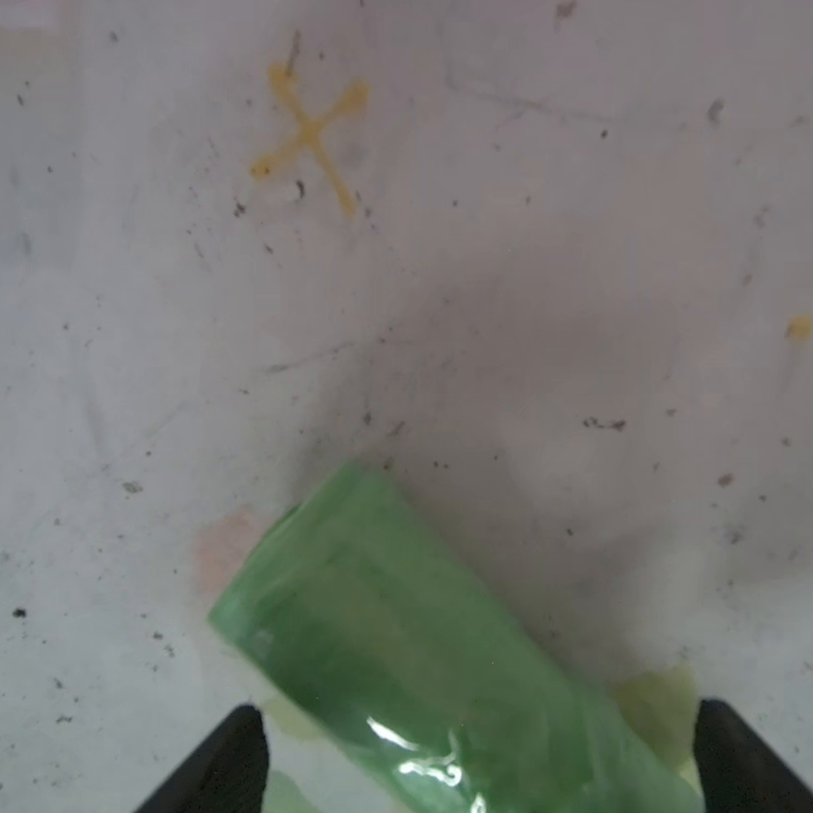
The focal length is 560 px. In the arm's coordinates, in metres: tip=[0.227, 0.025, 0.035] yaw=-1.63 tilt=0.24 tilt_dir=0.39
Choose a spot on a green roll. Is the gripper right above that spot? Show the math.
Green roll: pixel (437, 682)
Where the gripper would land: (481, 726)
Gap right in the picture ≈ -0.007 m
Gap up in the picture ≈ 0.011 m
Picture right, in the arm's axes = (cos(yaw), sin(yaw)) = (cos(-1.63), sin(-1.63)) = (-0.059, -0.998)
Picture up, in the arm's axes = (-sin(yaw), cos(yaw)) = (0.998, -0.059)
Move = gap right × picture right + gap up × picture up = -0.007 × (-0.059, -0.998) + 0.011 × (0.998, -0.059) = (0.011, 0.006) m
New position = tip + move = (0.227, 0.025) + (0.011, 0.006) = (0.238, 0.031) m
Length of the move = √(0.011² + 0.006²) = 0.013 m
Lined up (within 0.02 m)? 0.013 < 0.02, so yes
